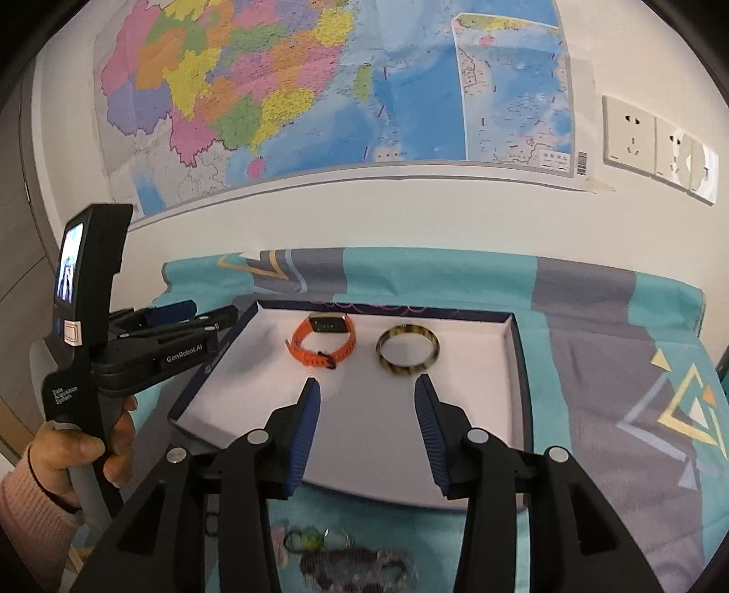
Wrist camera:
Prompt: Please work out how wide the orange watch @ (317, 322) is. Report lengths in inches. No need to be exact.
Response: 3 in.

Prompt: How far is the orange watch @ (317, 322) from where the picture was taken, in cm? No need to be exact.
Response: 29 cm.

